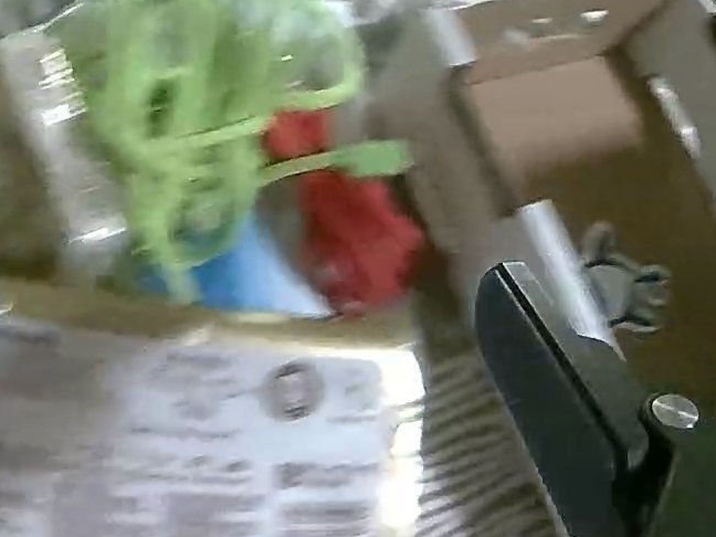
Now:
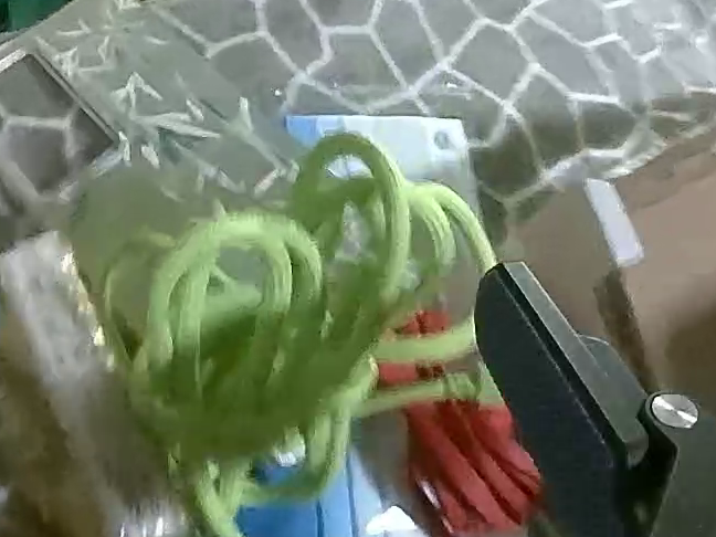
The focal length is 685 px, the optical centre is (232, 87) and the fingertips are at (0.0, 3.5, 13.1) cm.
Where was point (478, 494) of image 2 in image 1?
[368, 260]
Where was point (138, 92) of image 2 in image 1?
out of view
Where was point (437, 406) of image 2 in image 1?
[326, 175]
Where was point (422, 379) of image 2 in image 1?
[314, 156]
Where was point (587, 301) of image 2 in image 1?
[437, 101]
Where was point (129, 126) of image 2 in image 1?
out of view
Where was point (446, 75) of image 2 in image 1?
out of view
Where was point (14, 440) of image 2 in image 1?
out of view
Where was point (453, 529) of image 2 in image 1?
[350, 297]
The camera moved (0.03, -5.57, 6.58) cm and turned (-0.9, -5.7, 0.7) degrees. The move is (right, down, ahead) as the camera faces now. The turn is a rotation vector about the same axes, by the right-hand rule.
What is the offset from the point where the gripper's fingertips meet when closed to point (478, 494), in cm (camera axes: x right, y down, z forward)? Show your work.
In image 1: (368, 260)
Lens distortion: too large to triangulate
Depth by eye ≈ 14.8 cm
Right of the camera ≈ 6.5 cm
Down from the camera ≈ 10.7 cm
From the fingertips = (right, down, depth) − fingertips = (6.5, 10.7, 14.8) − (0.0, 3.5, 13.1) = (6.5, 7.2, 1.7) cm
If I closed now, would that point be between the fingertips? no
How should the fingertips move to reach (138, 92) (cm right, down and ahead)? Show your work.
In image 1: out of view, so can't triangulate
Depth by eye ≈ 22.0 cm
Right of the camera = (x − centre x) × depth ÷ focal length = (138 − 232) × 22.0 ÷ 685 = -3.0 cm
Down from the camera = (y − centre y) × depth ÷ focal length = (92 − 87) × 22.0 ÷ 685 = 0.2 cm
From the fingertips = (right, down, depth) − fingertips = (-3.0, 0.2, 22.0) − (0.0, 3.5, 13.1) = (-3.0, -3.3, 8.9) cm
If I closed now, would that point be between the fingertips? no
